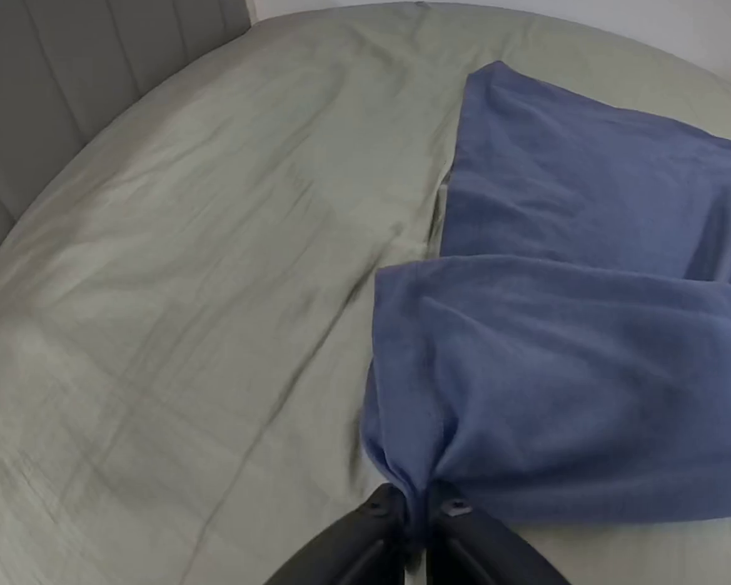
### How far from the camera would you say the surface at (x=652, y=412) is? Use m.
The depth is 0.109 m.

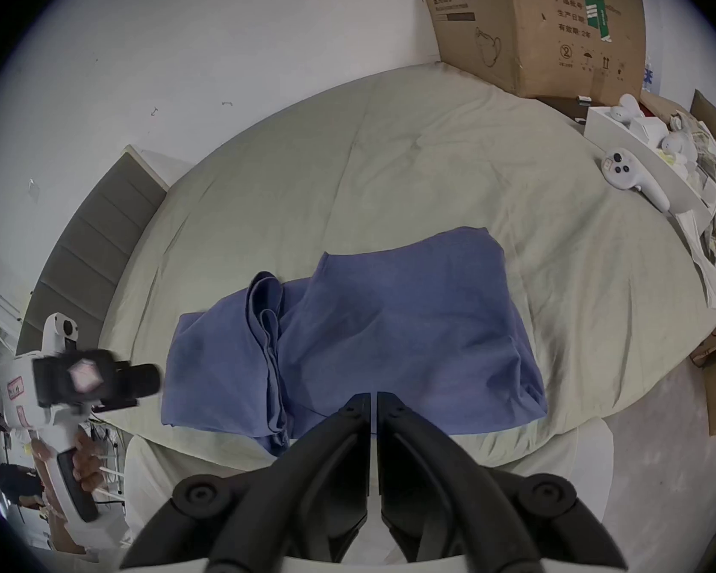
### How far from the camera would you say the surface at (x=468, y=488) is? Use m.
The depth is 0.043 m.

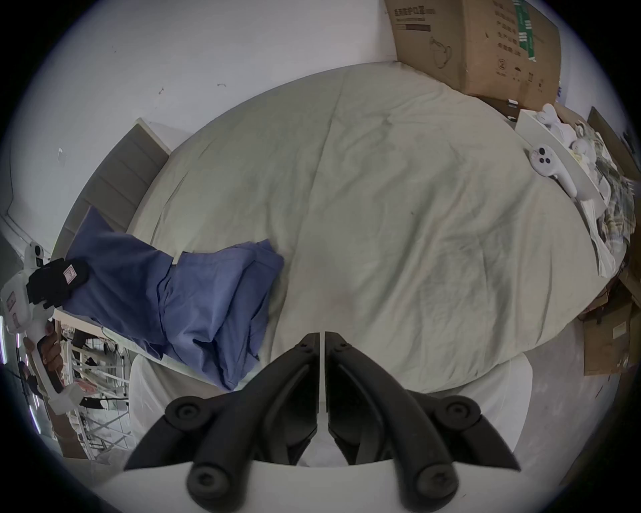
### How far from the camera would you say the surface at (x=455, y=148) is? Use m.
The depth is 0.228 m.

